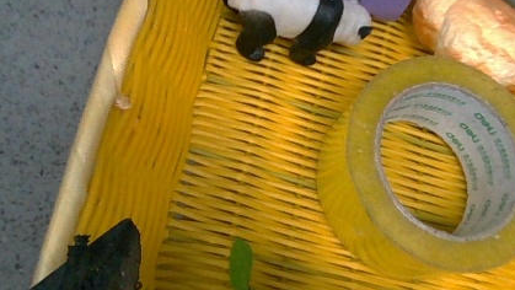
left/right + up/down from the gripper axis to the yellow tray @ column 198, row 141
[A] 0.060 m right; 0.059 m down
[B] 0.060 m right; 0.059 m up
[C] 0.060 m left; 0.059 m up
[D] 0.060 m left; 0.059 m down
[D] 0.060 m left; 0.059 m down

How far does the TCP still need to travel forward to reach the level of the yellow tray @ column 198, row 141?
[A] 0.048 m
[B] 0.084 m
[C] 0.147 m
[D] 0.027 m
[C] 0.147 m

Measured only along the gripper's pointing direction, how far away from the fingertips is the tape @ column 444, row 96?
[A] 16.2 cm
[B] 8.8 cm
[A] 16.2 cm

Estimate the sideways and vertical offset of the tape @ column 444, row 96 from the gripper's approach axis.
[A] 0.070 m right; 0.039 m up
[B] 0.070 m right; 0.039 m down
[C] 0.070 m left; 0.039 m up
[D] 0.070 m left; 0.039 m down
[B] 0.070 m right; 0.039 m down

